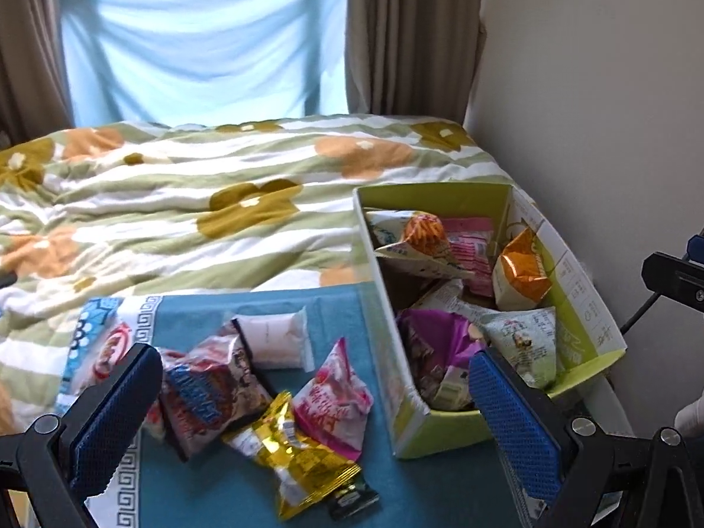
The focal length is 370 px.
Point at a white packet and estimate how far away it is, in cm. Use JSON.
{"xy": [272, 341], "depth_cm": 39.1}
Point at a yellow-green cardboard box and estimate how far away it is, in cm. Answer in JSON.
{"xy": [435, 432], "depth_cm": 25.4}
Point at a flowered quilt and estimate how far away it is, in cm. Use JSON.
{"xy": [176, 213], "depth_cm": 90.0}
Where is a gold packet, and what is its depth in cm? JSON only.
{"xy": [299, 460], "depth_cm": 27.6}
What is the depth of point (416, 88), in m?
1.43
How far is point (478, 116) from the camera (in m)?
1.35
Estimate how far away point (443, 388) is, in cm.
26.2
